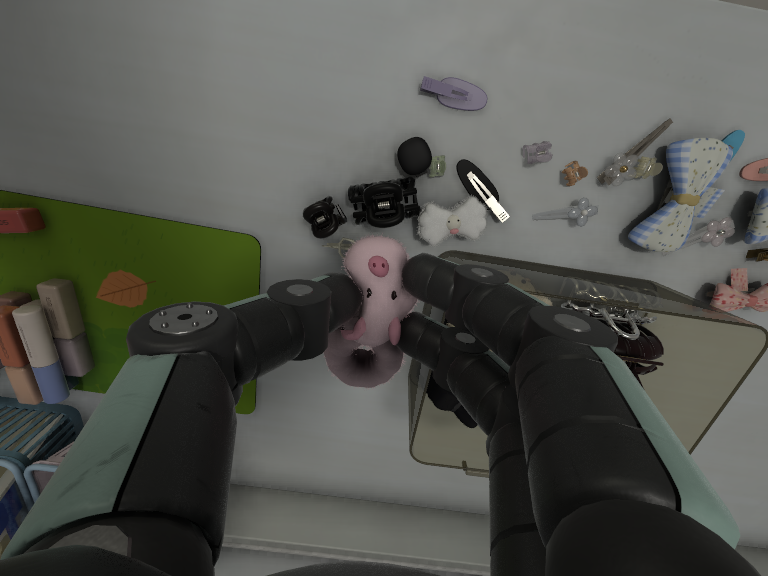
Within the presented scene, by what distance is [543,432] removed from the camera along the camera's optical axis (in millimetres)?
61

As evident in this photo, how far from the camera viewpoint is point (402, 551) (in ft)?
1.193

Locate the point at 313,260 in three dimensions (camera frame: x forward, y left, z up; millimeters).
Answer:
(289, 63, 25)

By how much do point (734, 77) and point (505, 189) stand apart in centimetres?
17.1

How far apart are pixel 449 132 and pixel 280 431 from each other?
0.352 meters

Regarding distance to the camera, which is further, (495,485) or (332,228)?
(332,228)

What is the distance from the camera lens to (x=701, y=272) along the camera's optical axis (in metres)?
0.288

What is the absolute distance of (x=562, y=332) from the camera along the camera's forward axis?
0.280ft

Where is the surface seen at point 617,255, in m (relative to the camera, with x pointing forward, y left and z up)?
(0.283, -0.205, 0.029)

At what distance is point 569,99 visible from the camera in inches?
9.35

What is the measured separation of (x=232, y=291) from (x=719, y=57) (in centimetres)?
41.7

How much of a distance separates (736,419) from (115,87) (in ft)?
2.176

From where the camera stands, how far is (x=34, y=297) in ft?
0.997

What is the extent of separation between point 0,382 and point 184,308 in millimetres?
445

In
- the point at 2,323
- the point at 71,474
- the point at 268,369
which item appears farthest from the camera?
the point at 2,323

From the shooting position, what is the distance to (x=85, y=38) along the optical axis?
0.227 m

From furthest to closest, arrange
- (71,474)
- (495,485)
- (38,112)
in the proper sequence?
(38,112)
(495,485)
(71,474)

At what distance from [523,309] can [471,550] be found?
41.2cm

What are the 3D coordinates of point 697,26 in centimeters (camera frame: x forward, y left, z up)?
(22.0, -21.4, 17.9)

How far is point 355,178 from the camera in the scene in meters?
0.261

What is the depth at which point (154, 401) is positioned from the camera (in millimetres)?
64

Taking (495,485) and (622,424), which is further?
(495,485)
